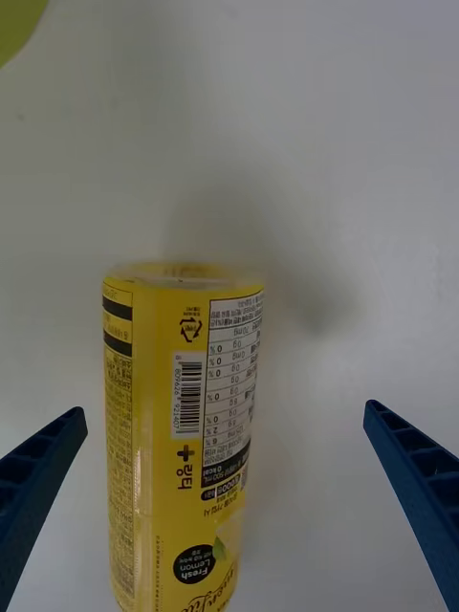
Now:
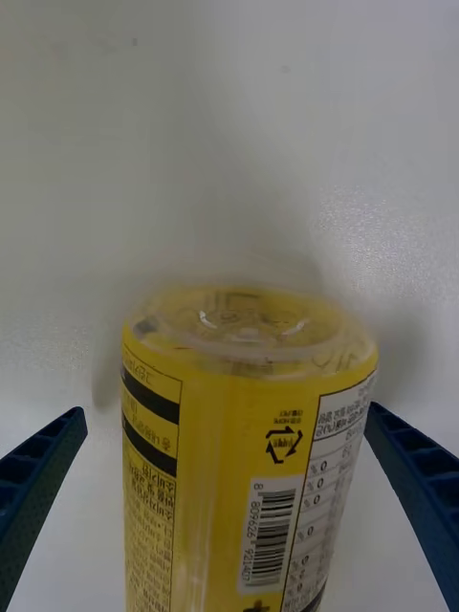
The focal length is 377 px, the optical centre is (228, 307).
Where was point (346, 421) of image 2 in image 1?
[232, 321]
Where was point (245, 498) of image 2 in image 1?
[171, 366]
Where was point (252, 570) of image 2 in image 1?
[180, 420]
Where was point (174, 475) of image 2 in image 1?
[130, 355]
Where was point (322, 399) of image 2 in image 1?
[212, 302]
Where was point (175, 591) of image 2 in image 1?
[134, 442]
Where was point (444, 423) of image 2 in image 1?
[341, 361]
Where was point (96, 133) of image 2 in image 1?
[92, 160]
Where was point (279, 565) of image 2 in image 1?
[197, 418]
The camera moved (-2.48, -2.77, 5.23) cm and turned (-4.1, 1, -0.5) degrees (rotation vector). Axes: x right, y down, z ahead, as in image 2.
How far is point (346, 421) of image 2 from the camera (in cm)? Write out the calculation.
Match in image 1: (232, 321)
Lens distortion: small
Corrected for the turn = (232, 321) rotated by (4.1, -1, 0.5) degrees = (225, 294)
Shift in y = 294 - 421 = -127 px
Pixels from centre = 294 - 307 = -13 px
Depth = (focal length · move down - pixels from centre · move ahead) / shift = (377 · (-2.77) - (-13) · 5.23) / (-127) = (-1044.29 - (-67.99)) / (-127) = -976.3 / (-127) = 7.7 cm
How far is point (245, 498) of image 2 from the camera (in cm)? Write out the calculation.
Match in image 1: (171, 366)
Lens distortion: small
Corrected for the turn = (171, 366) rotated by (4.1, -1, 0.5) degrees = (164, 338)
Shift in y = 338 - 498 = -160 px
Pixels from centre = 338 - 307 = 31 px
Depth = (focal length · move down - pixels from centre · move ahead) / shift = (377 · (-2.77) - 31 · 5.23) / (-160) = (-1044.29 - 162.13) / (-160) = -1206.42 / (-160) = 7.5 cm
